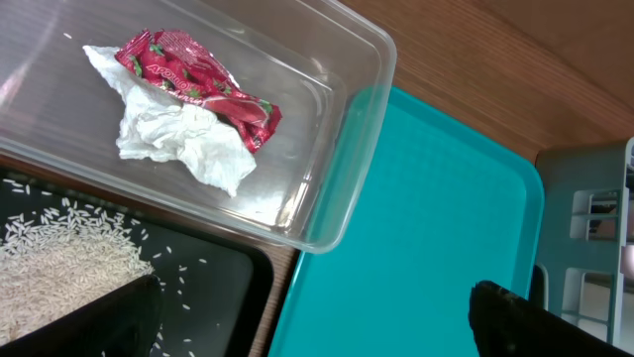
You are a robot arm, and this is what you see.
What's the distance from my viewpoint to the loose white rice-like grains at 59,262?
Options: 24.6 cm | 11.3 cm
24.6 cm
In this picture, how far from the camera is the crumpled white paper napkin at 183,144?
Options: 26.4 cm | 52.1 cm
26.4 cm
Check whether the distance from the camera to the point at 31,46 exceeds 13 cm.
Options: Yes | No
Yes
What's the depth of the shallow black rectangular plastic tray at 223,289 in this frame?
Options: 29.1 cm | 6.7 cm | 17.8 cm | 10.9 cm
29.1 cm
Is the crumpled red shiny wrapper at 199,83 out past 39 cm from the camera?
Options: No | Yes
No
